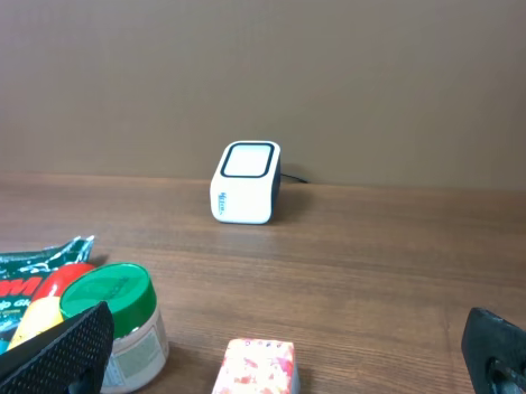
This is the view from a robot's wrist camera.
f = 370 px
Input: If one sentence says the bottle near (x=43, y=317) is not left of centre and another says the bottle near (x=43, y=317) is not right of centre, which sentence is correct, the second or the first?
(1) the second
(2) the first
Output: 1
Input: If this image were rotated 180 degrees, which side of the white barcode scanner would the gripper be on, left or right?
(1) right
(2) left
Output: 2
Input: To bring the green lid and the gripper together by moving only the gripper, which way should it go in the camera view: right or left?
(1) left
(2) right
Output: 1
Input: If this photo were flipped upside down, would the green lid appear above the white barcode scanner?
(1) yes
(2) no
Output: 1
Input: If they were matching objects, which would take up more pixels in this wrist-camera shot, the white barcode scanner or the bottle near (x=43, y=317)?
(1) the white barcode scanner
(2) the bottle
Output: 2
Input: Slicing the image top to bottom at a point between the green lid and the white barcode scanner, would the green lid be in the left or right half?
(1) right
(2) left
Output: 2
